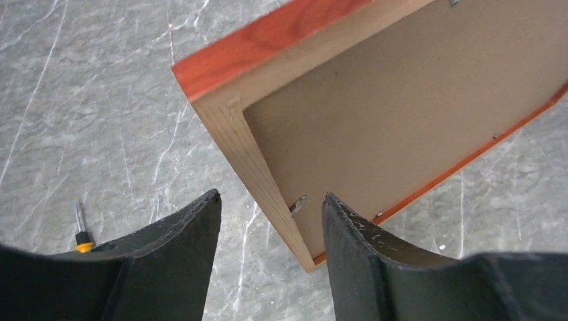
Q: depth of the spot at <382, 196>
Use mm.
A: Depth: 311 mm.
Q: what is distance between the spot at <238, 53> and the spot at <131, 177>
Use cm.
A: Just about 37.0 cm.
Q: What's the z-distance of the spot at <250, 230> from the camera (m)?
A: Depth: 0.386 m.
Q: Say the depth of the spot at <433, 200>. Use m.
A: 0.384 m from the camera.
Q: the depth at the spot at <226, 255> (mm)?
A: Approximately 379 mm.
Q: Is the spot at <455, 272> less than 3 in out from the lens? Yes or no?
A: yes
